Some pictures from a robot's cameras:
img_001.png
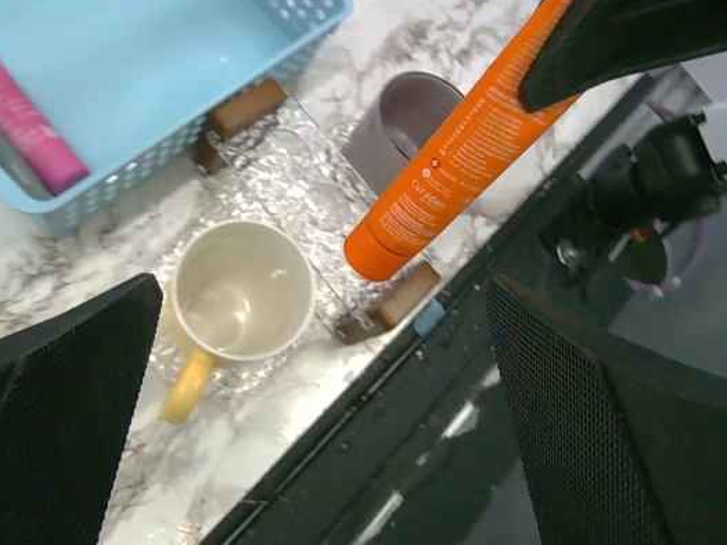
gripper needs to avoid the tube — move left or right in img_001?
left
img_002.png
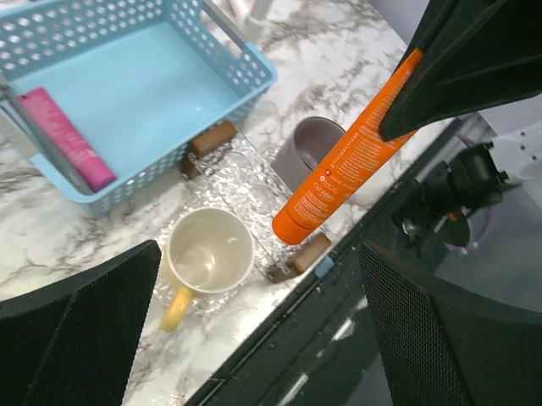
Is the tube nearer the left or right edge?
right
